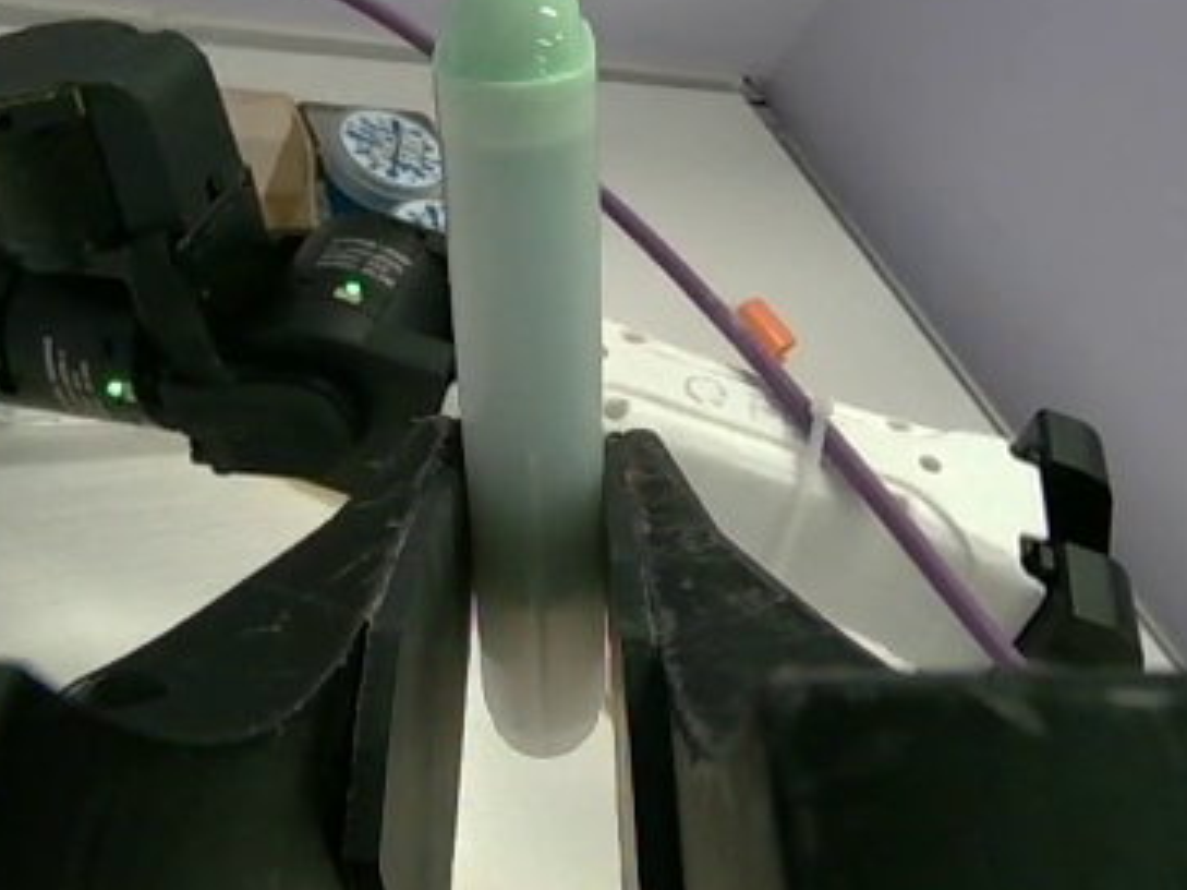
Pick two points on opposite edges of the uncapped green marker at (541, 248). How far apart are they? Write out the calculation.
Real span ≈ 1.4 cm
Endpoints: (449, 250), (600, 247)
Span in pixels = √((600 - 449)² + (250 - 247)²) = 151 px
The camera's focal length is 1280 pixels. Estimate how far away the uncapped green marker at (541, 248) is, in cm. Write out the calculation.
Depth = focal length · real span / span in pixels = 1280 · 1.4 / 151 = 11.9 cm
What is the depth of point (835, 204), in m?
1.039
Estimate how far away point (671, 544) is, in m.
0.103
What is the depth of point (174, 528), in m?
0.531
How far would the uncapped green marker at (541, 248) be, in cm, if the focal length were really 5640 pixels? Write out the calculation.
Depth = focal length · real span / span in pixels = 5640 · 1.4 / 151 = 52.3 cm
